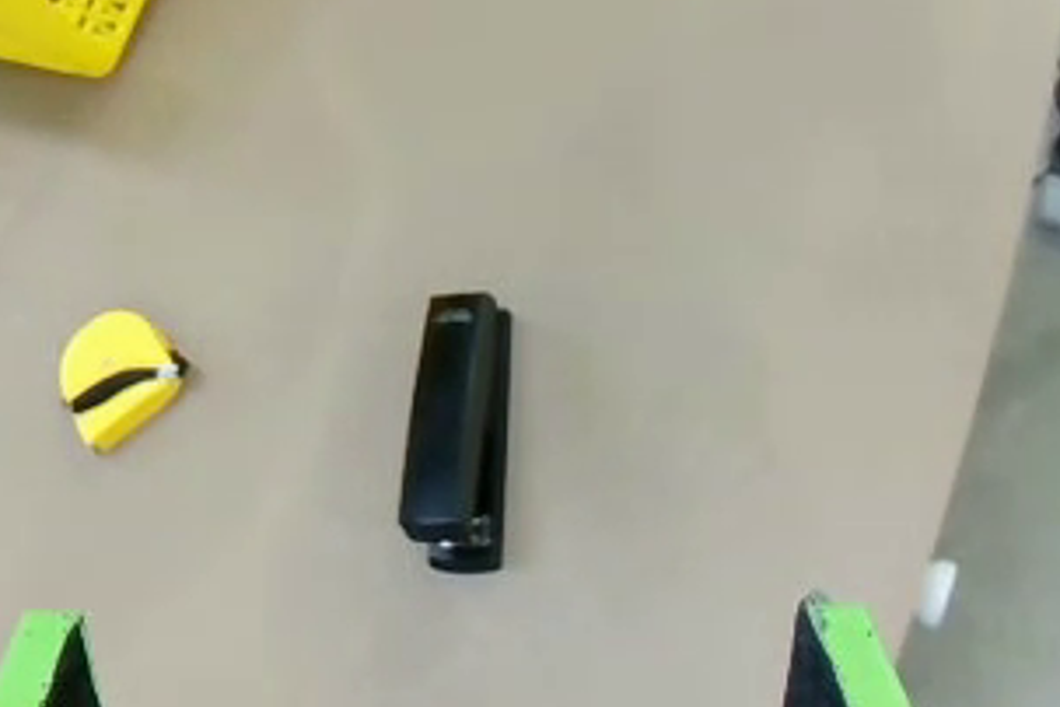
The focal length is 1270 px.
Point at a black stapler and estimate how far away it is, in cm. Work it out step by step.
Pixel: (456, 428)
Edges: (449, 572), (460, 295)
Size in the image = sqrt((460 - 449)^2 + (572 - 295)^2) = 277 px
Physical size ≈ 12.0 cm
Depth = focal length * physical size / size in the image = 1270 * 12.0 / 277 = 55.0 cm
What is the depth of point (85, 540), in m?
0.609
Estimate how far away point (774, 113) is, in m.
0.578
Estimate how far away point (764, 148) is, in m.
0.574
